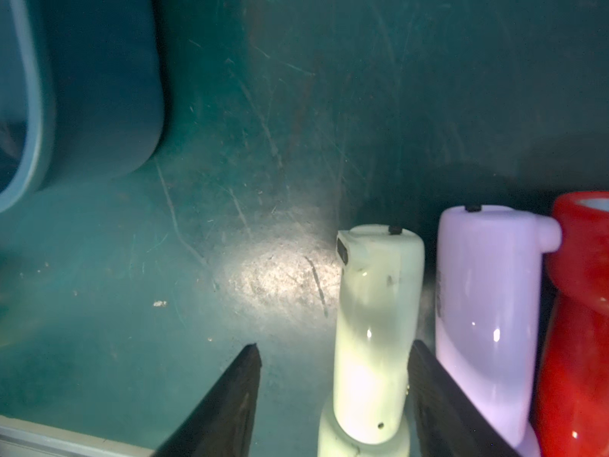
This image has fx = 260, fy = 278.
A string stretched from the green mat @ (277,118) to the pale green flashlight @ (376,316) would measure 10cm.
The estimated distance from pixel (396,384) to pixel (34,326) is 30cm.
Pixel (265,437) lies at roughly 19cm from the camera.
A straight line from pixel (138,79) to pixel (265,437) would be 22cm long.
Seen from the camera, the pale green flashlight @ (376,316) lies at a depth of 10cm.
From the viewpoint of this photo, the green mat @ (277,118) is 14cm away.
